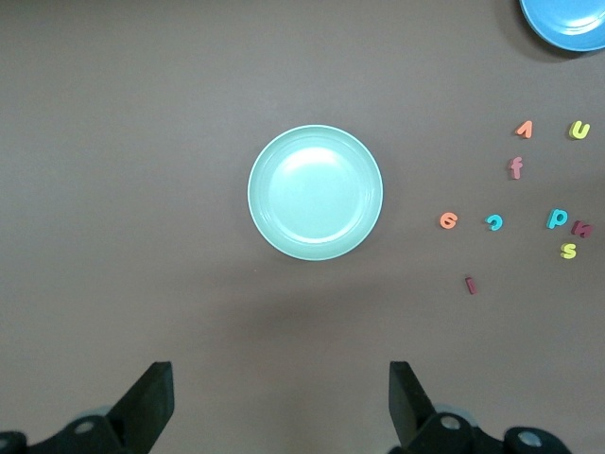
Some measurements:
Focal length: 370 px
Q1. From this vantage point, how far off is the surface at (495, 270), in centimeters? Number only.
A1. 58.6

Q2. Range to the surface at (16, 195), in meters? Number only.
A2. 0.550

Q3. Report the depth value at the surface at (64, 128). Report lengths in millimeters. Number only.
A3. 538

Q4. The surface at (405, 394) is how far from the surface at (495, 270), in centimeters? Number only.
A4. 53.6

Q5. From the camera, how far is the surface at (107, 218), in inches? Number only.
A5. 22.0

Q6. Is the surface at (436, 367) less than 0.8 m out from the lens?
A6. Yes.

